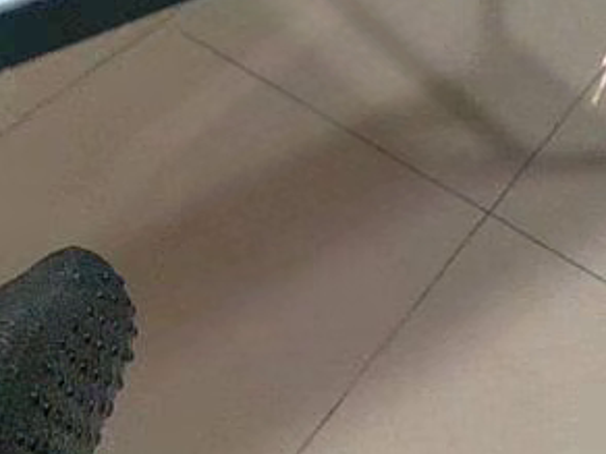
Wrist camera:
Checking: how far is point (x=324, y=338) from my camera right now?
About 89.9cm.
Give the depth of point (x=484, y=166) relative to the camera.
I'd estimate 105.2cm.
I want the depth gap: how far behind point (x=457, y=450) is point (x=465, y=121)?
Approximately 25.3cm.
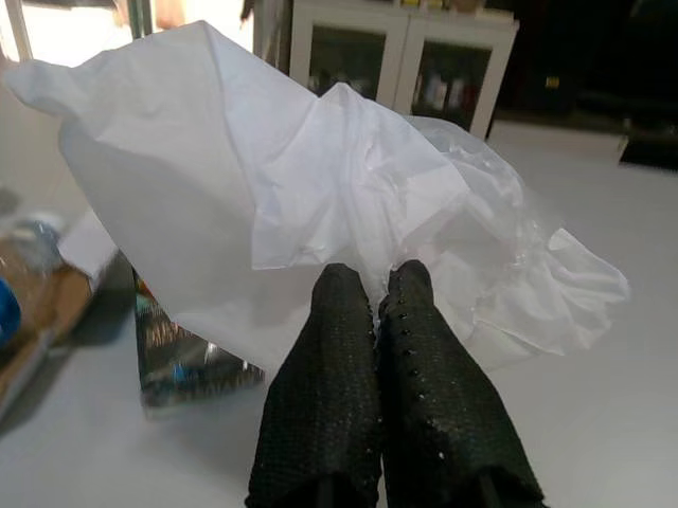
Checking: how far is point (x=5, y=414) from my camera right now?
About 17.6cm.
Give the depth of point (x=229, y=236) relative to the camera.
I'd estimate 11.3cm.
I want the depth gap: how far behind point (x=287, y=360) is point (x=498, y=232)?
Approximately 5.4cm.
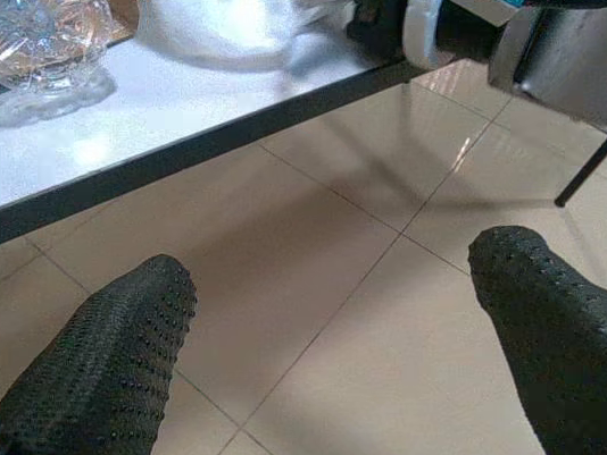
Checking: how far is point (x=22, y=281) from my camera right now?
About 89.6cm.
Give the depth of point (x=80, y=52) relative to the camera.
I'd estimate 17.8cm.
